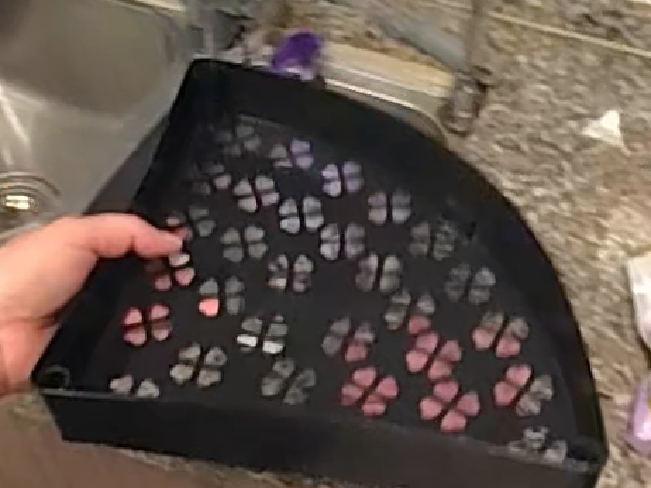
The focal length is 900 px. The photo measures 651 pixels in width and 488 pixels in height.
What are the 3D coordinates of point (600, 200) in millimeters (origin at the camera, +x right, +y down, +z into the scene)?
(244, -38, 791)

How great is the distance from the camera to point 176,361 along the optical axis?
47.0 cm

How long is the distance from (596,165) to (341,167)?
13.76 inches

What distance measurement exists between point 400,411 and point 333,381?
0.04 meters

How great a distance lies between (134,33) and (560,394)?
30.28 inches

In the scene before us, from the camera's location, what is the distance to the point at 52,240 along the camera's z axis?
1.445 ft

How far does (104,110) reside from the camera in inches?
45.10

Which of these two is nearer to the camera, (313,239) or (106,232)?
(106,232)

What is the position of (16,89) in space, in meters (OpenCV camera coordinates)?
(-0.396, -0.197, 1.188)

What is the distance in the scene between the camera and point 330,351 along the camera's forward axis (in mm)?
471

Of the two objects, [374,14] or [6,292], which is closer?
[6,292]

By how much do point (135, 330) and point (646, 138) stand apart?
1.842 feet

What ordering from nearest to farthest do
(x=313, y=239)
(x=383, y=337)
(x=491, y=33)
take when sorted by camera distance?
(x=383, y=337), (x=313, y=239), (x=491, y=33)

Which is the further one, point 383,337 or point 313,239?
point 313,239

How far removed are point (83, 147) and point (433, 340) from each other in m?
0.81

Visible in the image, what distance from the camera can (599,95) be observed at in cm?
89.0

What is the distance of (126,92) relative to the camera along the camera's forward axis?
111.5cm

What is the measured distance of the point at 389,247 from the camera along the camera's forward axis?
0.52 meters

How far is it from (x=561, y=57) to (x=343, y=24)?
0.766 feet

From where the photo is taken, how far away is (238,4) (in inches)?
36.91

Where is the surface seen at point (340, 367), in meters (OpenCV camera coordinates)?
(0.008, 0.064, 0.464)

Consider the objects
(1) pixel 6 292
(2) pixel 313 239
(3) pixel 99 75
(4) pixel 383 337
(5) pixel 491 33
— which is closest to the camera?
(1) pixel 6 292

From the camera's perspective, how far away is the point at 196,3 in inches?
38.52
